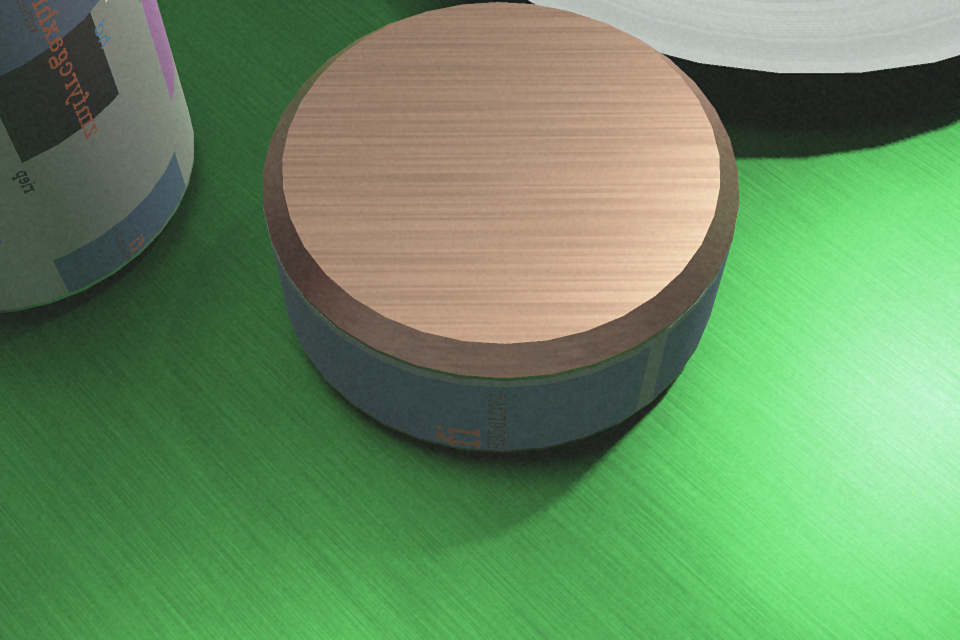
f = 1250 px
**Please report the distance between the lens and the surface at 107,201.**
23.0 cm

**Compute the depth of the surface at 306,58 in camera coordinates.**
28.1 cm

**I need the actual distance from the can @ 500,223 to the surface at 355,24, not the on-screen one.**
9.5 cm

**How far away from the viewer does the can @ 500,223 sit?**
21.3 cm

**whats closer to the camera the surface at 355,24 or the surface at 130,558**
the surface at 130,558

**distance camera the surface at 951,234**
25.5 cm

